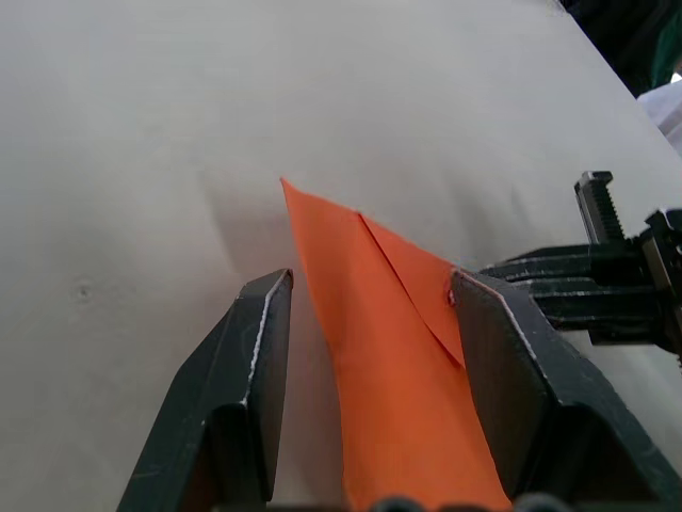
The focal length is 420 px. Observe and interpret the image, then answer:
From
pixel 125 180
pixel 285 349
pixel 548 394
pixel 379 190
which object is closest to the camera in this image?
pixel 548 394

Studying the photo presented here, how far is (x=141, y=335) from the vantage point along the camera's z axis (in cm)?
10.6

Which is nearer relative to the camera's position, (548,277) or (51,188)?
(51,188)

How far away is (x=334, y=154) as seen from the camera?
17.1cm

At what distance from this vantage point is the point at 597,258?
0.16 metres

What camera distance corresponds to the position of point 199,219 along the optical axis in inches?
5.11

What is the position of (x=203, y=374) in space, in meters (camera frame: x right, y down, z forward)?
(-0.021, 0.018, 0.064)

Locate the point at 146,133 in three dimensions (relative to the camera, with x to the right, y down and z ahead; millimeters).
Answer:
(-63, -39, 134)

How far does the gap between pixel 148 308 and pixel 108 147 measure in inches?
2.07

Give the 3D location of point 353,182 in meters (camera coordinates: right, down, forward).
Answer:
(0.005, -0.029, 0.166)

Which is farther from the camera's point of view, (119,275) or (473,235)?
(473,235)

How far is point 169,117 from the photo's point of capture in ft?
0.46

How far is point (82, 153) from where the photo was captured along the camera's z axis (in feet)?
0.40

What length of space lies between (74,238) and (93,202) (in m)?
0.01

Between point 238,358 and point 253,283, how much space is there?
0.076 feet

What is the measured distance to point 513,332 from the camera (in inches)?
2.72

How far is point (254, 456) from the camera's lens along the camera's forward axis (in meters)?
0.06

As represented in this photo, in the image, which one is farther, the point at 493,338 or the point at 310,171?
the point at 310,171

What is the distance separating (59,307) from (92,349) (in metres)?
0.01

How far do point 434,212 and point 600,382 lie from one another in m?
0.13

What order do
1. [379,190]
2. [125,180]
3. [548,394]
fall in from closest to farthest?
1. [548,394]
2. [125,180]
3. [379,190]

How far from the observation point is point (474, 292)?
0.09 meters

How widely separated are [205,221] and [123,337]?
1.67 inches
